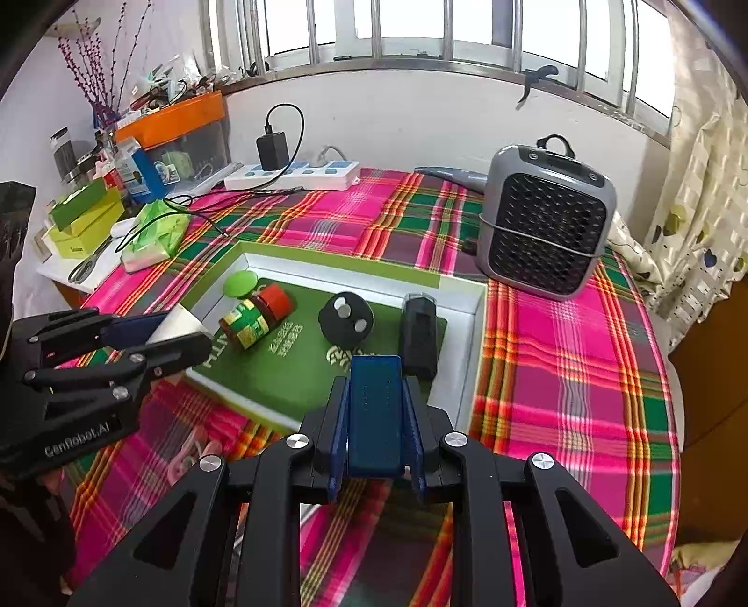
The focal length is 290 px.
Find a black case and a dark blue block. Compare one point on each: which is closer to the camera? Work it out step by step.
Black case: at (420, 332), depth ≈ 19.6 cm
Dark blue block: at (375, 416), depth ≈ 10.6 cm
Depths: 10.6 < 19.6
Answer: dark blue block
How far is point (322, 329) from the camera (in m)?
0.218
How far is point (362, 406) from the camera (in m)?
0.108
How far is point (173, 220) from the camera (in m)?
0.342
